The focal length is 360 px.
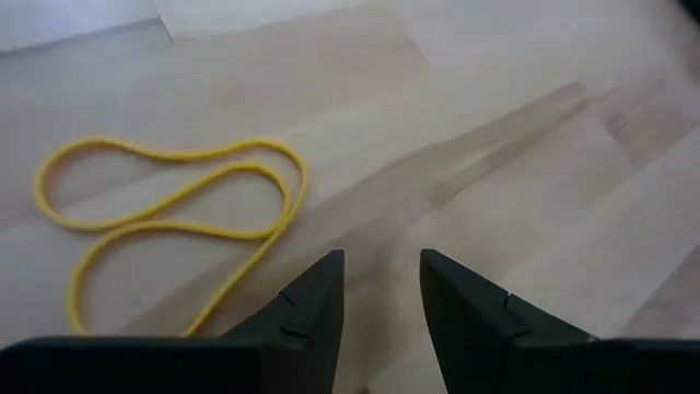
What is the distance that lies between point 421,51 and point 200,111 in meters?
0.102

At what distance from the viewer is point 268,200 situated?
0.119 meters

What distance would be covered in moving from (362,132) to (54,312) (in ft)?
0.362

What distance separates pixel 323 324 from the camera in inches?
2.63

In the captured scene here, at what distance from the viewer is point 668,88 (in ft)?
0.711

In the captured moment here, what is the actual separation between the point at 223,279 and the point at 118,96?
0.070m

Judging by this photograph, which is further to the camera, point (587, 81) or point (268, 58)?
point (587, 81)

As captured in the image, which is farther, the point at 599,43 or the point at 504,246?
the point at 599,43

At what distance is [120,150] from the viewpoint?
0.110 meters

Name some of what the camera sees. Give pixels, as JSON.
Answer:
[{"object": "rubber band", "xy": [164, 223]}]

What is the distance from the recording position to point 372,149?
139 millimetres

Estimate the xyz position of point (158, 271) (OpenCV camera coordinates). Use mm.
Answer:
(-57, 21, 102)

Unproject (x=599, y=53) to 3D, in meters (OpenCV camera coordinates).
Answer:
(0.146, -0.087, 0.208)

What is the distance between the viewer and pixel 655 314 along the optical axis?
154 millimetres

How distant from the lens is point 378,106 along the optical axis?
14.6 cm

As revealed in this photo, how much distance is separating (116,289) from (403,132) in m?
0.112

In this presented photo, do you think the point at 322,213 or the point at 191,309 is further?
the point at 322,213

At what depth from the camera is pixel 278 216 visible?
4.65 inches
